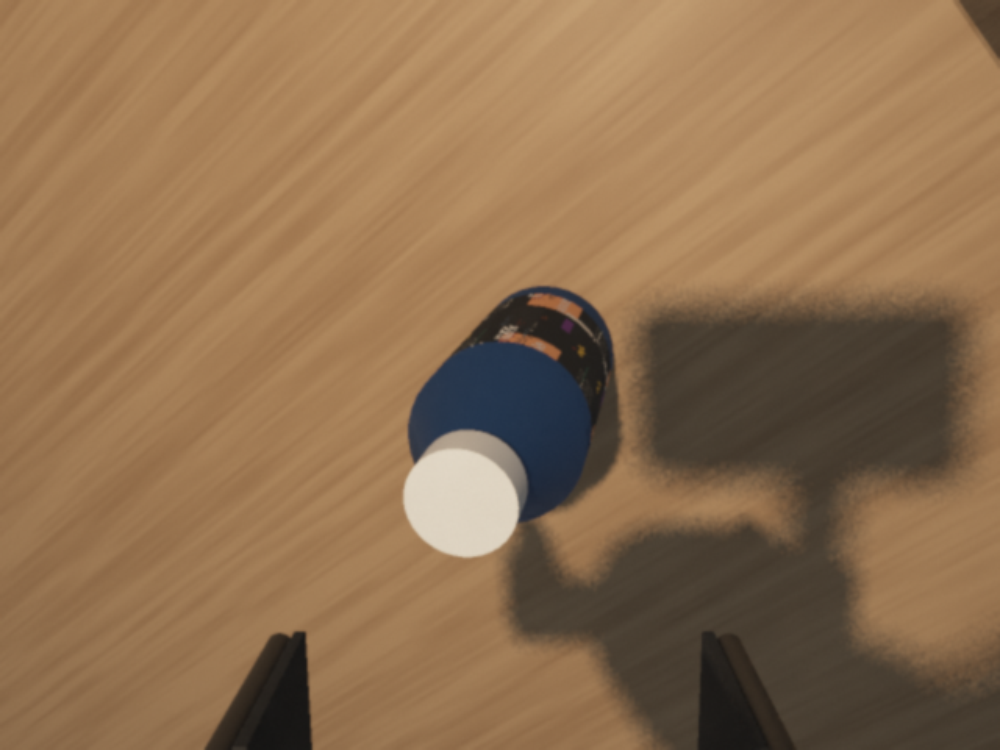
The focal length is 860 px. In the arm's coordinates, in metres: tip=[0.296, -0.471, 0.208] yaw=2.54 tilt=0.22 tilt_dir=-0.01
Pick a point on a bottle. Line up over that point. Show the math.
Bottle: pixel (507, 421)
Spot straight below the gripper: (584, 434)
Offset right in the picture ≈ -0.019 m
Offset up in the picture ≈ 0.010 m
Picture right, in the arm's axes = (cos(yaw), sin(yaw)) = (cos(2.54), sin(2.54)) = (-0.824, 0.566)
Picture up, in the arm's axes = (-sin(yaw), cos(yaw)) = (-0.566, -0.824)
Move = offset right · picture right + offset up · picture up = -0.019 · (-0.824, 0.566) + 0.010 · (-0.566, -0.824) = (0.010, -0.019) m
New position = tip + move = (0.296, -0.471) + (0.010, -0.019) = (0.306, -0.490) m
Length of the move = √(0.010² + (-0.019)²) = 0.021 m
Lined up before moving (within 0.02 m)? 0.021 ≥ 0.02, so no
